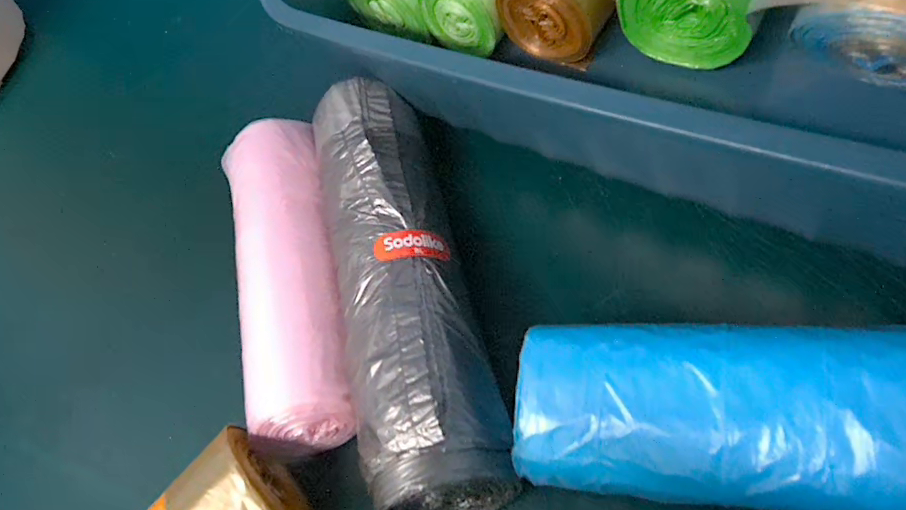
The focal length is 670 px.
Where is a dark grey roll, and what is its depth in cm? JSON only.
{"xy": [437, 434], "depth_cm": 18.7}
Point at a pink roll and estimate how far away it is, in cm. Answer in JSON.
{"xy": [298, 401], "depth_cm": 22.5}
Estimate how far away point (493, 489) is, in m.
0.200
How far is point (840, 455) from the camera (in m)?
0.153
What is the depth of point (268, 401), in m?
0.229
